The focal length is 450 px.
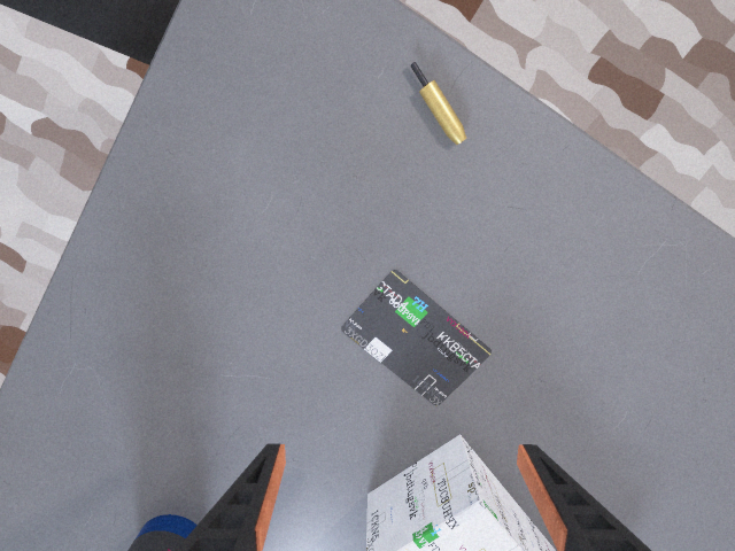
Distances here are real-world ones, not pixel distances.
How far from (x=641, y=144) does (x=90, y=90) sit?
3.970 ft

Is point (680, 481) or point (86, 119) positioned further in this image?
point (86, 119)

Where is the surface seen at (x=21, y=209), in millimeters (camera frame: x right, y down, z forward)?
(-807, -154, 1051)

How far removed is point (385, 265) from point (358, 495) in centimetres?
17.1

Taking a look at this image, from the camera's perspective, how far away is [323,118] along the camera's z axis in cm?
26.0

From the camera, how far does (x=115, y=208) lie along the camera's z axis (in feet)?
0.90

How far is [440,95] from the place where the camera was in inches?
9.71

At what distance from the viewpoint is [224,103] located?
0.26 metres

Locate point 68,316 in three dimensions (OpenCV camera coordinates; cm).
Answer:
(-19.5, 2.7, 29.4)

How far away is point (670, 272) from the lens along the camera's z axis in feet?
0.92

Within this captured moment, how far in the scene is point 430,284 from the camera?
28.4cm

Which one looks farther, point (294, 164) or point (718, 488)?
point (718, 488)

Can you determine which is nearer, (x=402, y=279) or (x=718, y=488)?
(x=402, y=279)

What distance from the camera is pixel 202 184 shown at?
271 millimetres

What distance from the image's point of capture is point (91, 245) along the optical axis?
0.923 ft

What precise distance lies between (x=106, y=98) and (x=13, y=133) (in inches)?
9.18

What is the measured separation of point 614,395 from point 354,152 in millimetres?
233
